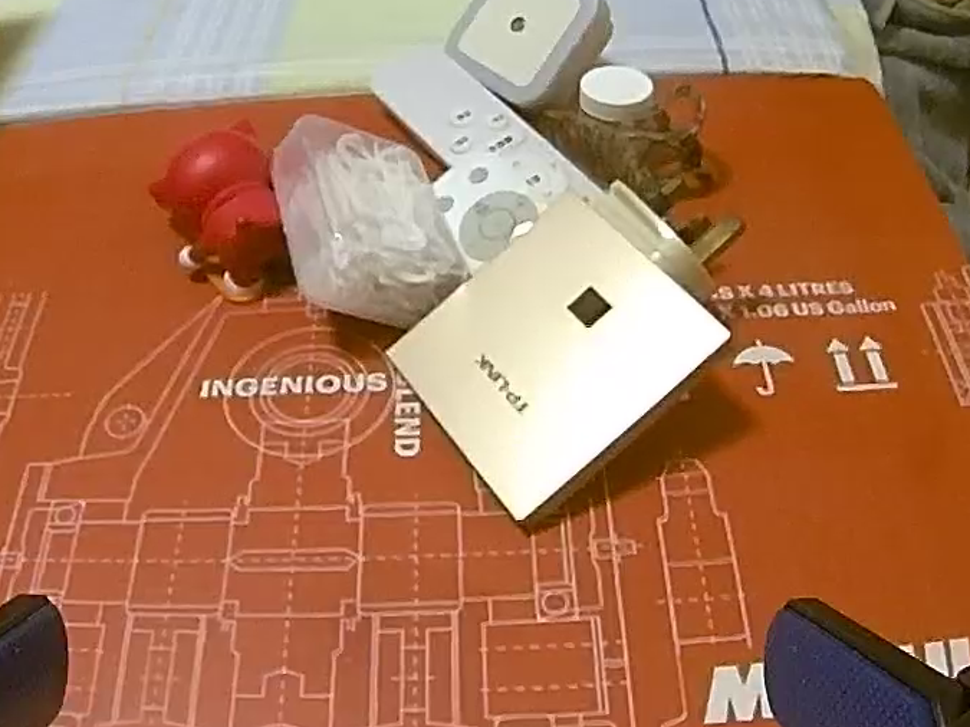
(1) If the camera image is displayed rotated a half-turn, which side, left or right, would the white remote at (503, 176) be on relative to the red toy at (216, 194)?
Solution: left
(2) Turning the photo upside down by flipping it top to bottom, on which side would the red toy at (216, 194) appear, left or right?
Solution: left
